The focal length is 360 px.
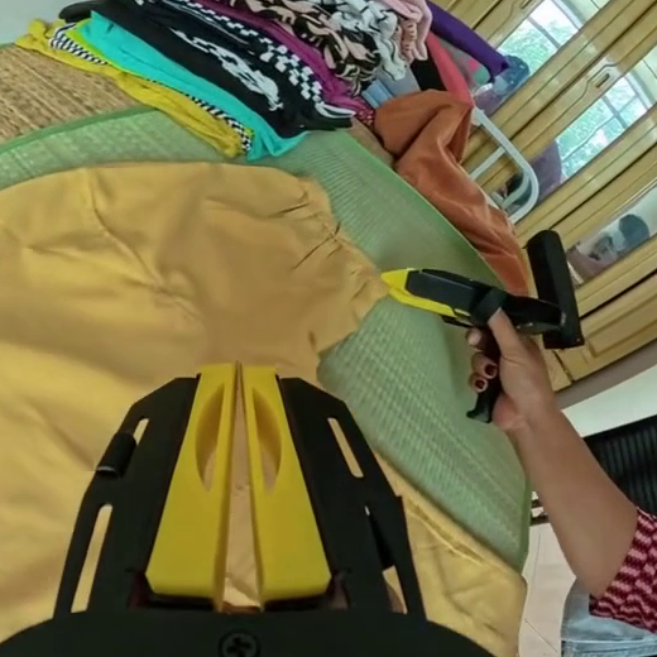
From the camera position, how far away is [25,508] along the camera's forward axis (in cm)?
11.9

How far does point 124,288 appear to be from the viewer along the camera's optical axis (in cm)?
21.8

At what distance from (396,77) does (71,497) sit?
3.352 feet

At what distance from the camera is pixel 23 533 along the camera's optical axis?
11.2 cm

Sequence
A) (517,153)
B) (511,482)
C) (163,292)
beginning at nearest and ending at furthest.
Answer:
(163,292), (511,482), (517,153)

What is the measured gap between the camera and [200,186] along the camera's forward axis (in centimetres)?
33.0

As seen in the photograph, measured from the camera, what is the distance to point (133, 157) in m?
0.308

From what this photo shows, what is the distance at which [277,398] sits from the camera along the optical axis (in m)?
0.105

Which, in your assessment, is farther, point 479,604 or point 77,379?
point 479,604

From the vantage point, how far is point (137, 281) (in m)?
0.226

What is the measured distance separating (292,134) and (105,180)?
0.831 ft

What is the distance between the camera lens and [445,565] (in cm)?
27.7

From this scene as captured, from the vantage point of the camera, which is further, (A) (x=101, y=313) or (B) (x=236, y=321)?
(B) (x=236, y=321)

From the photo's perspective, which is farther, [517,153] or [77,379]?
[517,153]

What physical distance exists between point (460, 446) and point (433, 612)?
18.4 cm

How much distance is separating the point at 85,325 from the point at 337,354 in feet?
0.700

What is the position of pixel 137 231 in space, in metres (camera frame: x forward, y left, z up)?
(0.250, 0.146, 0.081)

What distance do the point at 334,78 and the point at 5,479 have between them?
459 mm

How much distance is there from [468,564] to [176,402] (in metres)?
0.344

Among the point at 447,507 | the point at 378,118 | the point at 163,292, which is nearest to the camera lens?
the point at 163,292

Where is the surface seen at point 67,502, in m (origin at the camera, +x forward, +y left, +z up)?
(0.135, 0.133, -0.089)

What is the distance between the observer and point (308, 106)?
1.190ft

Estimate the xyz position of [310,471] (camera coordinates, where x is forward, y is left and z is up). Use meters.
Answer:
(0.081, 0.004, -0.034)
